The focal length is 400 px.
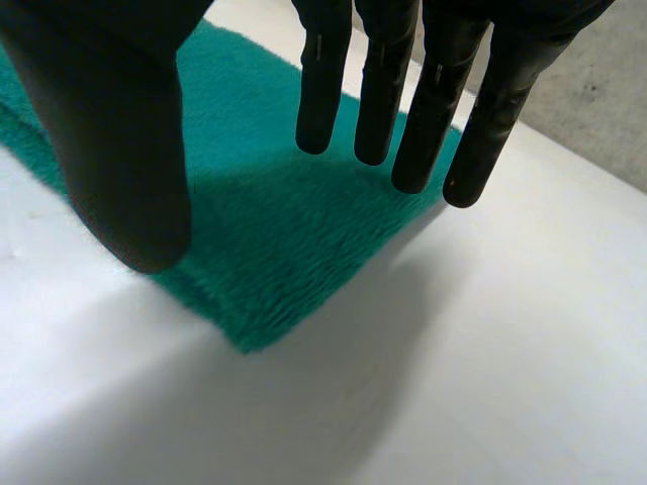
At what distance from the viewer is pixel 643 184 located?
1.670 ft

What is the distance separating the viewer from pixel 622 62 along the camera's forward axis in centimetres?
48.8

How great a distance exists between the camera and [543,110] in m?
0.554

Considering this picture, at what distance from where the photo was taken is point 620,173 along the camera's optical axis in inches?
20.50

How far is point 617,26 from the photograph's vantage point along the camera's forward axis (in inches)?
18.91

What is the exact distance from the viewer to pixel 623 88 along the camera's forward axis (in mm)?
495

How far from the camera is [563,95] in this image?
0.534 metres

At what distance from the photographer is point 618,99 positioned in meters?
0.501

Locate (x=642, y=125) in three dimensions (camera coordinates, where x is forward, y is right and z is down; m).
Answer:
(0.493, 0.403, -0.142)

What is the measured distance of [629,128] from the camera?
1.647ft
